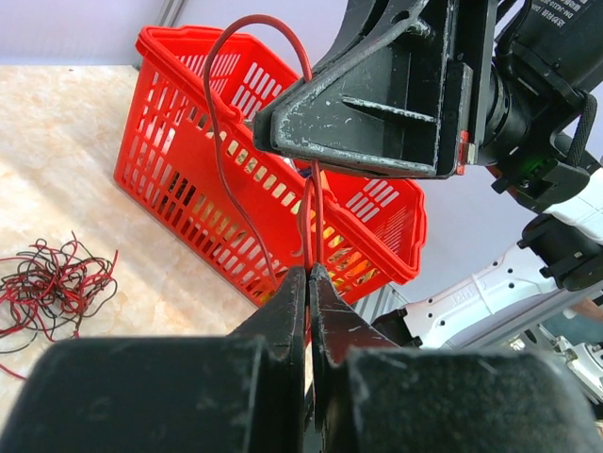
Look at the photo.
The surface at (347, 99) sits 14.3 cm from the camera.
The camera sees the surface at (49, 251) at a depth of 43.9 cm.
The Euclidean distance from the surface at (49, 251) to the surface at (386, 264) measures 40.7 cm.
The surface at (18, 360) lies at roughly 35.3 cm from the camera.
Of the surface at (146, 191) and the surface at (386, 264), the one sitting further away is the surface at (146, 191).
